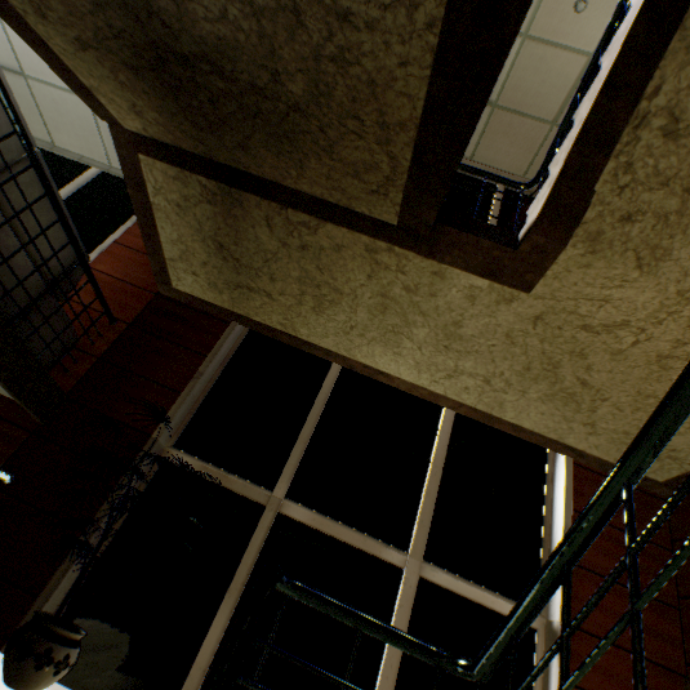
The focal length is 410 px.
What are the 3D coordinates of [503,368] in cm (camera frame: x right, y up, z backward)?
(143, -21, -381)

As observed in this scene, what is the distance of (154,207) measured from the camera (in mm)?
3765

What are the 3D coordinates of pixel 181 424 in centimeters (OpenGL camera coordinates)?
(-169, -81, -419)

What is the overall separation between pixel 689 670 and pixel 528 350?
293 cm

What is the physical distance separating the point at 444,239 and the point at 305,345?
7.14ft

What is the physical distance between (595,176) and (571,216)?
0.25 meters

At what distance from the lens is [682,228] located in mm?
2565

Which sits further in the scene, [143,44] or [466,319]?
[466,319]

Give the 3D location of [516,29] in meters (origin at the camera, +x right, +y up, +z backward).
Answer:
(0.51, 0.94, -1.23)

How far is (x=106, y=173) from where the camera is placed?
6176mm

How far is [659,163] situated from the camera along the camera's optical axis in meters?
2.48

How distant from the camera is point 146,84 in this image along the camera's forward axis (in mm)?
2341

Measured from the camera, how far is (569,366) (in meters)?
3.52

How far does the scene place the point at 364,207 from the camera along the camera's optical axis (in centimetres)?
286

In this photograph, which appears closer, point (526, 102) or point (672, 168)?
point (672, 168)

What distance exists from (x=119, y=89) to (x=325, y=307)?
7.59 ft

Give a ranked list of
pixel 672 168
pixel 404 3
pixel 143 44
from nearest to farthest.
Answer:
1. pixel 404 3
2. pixel 143 44
3. pixel 672 168

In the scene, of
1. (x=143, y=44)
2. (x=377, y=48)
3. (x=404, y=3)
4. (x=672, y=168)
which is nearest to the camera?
(x=404, y=3)

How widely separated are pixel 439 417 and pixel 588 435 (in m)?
1.44

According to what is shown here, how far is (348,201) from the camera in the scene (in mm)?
2873

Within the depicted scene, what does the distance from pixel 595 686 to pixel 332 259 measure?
13.2ft

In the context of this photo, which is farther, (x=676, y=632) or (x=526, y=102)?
(x=526, y=102)

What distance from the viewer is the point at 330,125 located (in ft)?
6.76
